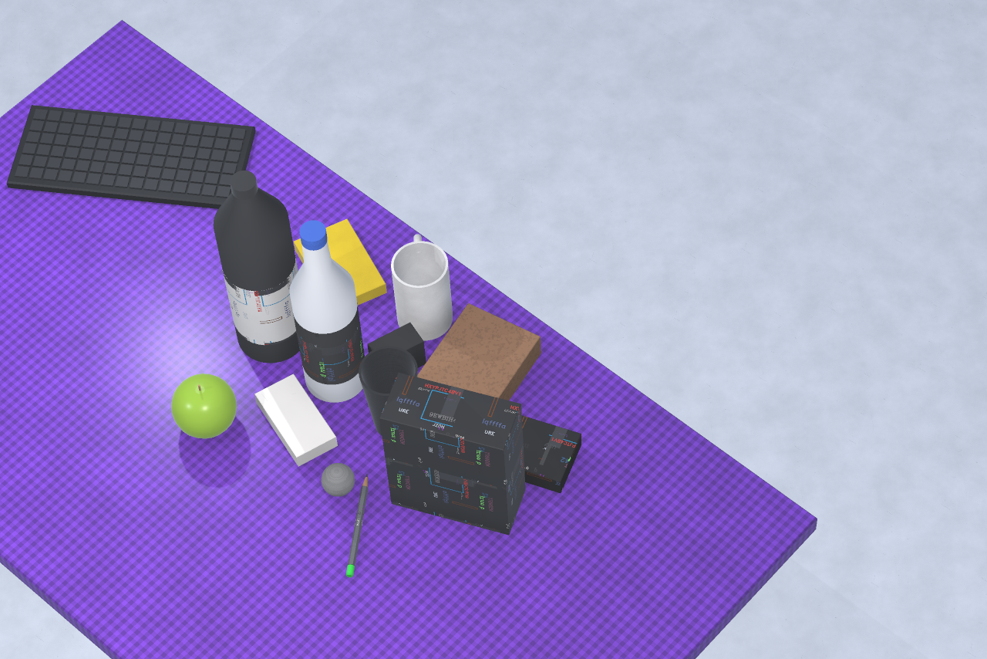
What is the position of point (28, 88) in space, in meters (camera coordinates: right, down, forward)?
(-0.762, -0.395, 4.134)

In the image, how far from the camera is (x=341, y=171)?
401.5cm

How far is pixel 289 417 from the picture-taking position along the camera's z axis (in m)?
3.023

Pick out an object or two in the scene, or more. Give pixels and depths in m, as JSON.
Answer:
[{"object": "box", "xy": [483, 355], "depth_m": 3.043}, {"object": "ball", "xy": [338, 479], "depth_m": 2.955}]

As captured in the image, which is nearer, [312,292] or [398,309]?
[312,292]

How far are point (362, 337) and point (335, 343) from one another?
66mm

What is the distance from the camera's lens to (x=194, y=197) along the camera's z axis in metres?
3.223

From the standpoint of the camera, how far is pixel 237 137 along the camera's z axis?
3.271 metres

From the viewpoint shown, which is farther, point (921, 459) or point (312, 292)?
point (921, 459)

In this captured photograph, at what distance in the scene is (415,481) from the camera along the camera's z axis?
291.3 centimetres

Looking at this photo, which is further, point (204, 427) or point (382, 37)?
point (382, 37)

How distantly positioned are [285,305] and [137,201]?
340 mm

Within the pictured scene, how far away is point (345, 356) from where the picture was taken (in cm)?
298.6

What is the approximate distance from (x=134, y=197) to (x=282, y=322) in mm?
331

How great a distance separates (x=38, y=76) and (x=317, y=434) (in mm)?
1374

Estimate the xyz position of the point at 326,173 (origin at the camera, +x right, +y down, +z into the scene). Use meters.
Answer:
(-0.216, -0.202, 3.255)

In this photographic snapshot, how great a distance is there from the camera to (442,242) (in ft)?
12.894

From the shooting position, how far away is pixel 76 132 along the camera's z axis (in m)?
3.285
